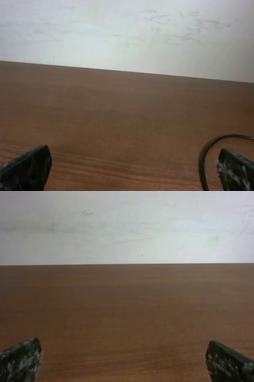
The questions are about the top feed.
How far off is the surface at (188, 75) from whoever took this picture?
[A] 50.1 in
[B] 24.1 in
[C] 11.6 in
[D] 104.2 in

B

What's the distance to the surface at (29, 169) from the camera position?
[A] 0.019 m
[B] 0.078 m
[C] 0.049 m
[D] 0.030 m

B

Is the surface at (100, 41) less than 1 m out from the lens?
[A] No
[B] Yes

B

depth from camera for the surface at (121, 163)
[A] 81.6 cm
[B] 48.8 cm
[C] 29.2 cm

C

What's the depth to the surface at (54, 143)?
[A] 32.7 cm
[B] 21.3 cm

A

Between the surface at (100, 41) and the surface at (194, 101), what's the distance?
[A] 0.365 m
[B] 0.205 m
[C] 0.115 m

A

